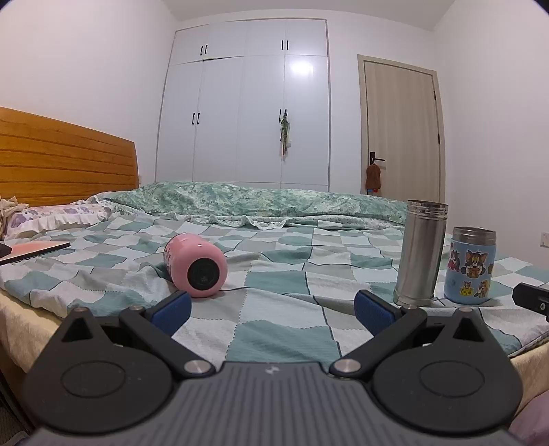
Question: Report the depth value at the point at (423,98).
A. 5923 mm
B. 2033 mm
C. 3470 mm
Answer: B.

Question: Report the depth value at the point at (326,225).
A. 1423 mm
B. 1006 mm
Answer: B.

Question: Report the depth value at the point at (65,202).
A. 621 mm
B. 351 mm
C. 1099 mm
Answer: C.

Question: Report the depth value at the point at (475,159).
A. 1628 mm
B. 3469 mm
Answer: A.

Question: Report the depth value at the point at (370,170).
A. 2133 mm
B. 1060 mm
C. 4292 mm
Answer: A.

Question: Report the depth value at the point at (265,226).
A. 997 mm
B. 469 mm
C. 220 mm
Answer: A.

